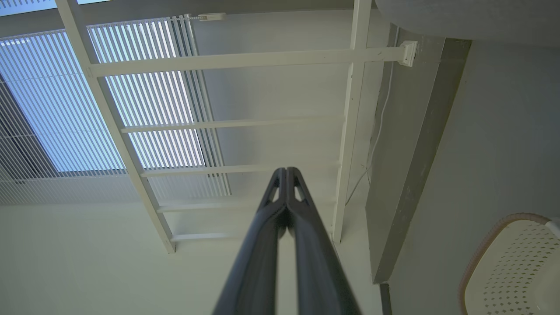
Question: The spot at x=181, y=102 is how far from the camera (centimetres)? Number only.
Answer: 92

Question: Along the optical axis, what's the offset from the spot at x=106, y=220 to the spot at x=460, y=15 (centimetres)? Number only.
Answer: -105

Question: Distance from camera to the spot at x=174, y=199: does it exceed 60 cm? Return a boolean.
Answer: true

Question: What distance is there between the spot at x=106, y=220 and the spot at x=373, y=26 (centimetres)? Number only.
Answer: 174

